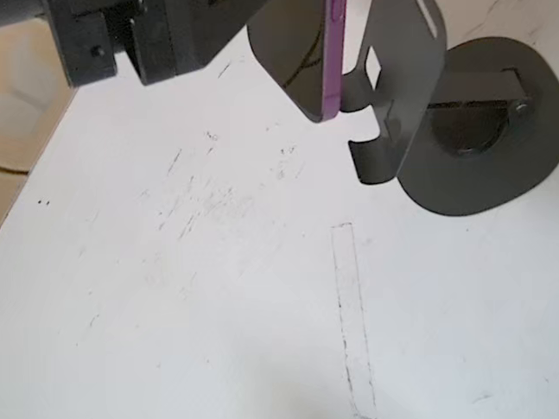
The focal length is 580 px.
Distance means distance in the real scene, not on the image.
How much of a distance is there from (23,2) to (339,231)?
200 millimetres

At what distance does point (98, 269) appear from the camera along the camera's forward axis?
0.406m

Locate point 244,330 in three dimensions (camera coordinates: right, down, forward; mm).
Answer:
(-20, 61, 327)

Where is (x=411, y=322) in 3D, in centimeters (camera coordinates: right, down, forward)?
(6.0, 4.8, 27.8)

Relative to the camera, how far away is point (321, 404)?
292 millimetres

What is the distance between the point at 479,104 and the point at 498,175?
32mm

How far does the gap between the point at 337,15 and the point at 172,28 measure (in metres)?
0.066

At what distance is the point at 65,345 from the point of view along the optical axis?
0.403 metres

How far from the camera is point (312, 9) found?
191mm

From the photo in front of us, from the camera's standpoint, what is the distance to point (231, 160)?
0.365 metres

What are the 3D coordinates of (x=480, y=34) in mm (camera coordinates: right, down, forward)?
(101, -84, 297)

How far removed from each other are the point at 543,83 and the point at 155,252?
0.243 m

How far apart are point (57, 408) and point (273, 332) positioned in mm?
177

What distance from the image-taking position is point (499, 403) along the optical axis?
0.251m

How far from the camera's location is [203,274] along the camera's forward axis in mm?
353

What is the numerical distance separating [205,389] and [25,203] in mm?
248

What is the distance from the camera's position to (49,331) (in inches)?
16.43

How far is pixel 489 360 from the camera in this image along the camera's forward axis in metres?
0.257
